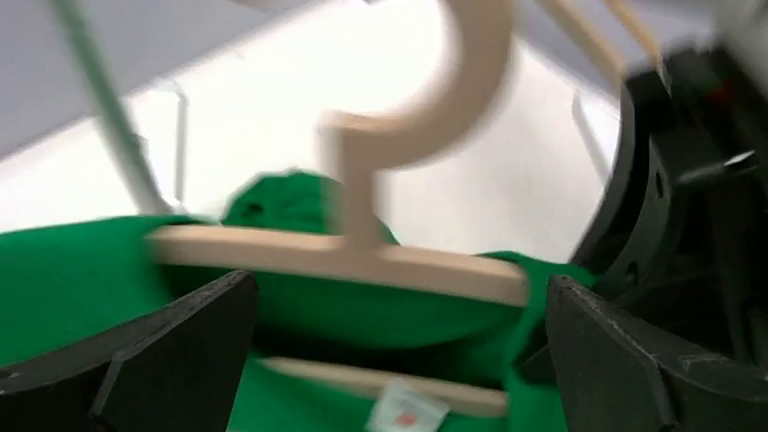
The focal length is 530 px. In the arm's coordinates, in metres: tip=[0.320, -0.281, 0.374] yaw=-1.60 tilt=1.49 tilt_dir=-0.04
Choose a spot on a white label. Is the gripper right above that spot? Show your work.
White label: at (407, 418)
Spot straight below the gripper: (366, 393)
Gap right in the image ≈ 0.019 m
Gap up in the image ≈ -0.009 m
Image right, in the arm's axes = (cos(yaw), sin(yaw)) = (cos(-1.60), sin(-1.60)) = (-0.029, -1.000)
Image up, in the arm's axes = (-sin(yaw), cos(yaw)) = (1.000, -0.029)
Move = gap right * image right + gap up * image up = 0.019 * (-0.029, -1.000) + (-0.009) * (1.000, -0.029) = (-0.010, -0.019) m
Goal = tip + move = (0.320, -0.281) + (-0.010, -0.019) = (0.310, -0.300) m
Distance to move = sqrt((-0.010)^2 + (-0.019)^2) = 0.021 m
Lined up (within 0.02 m)? 0.021 >= 0.02, so no
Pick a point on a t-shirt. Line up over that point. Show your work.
T-shirt: at (78, 280)
Spot straight below the gripper: (366, 393)
Gap right in the image ≈ -0.111 m
Gap up in the image ≈ 0.019 m
Image right, in the arm's axes = (cos(yaw), sin(yaw)) = (cos(-1.60), sin(-1.60)) = (-0.029, -1.000)
Image up, in the arm's axes = (-sin(yaw), cos(yaw)) = (1.000, -0.029)
Move = gap right * image right + gap up * image up = -0.111 * (-0.029, -1.000) + 0.019 * (1.000, -0.029) = (0.022, 0.110) m
Goal = tip + move = (0.320, -0.281) + (0.022, 0.110) = (0.342, -0.171) m
Distance to move = sqrt(0.022^2 + 0.110^2) = 0.112 m
Lined up before moving (within 0.02 m)? 0.112 >= 0.02, so no
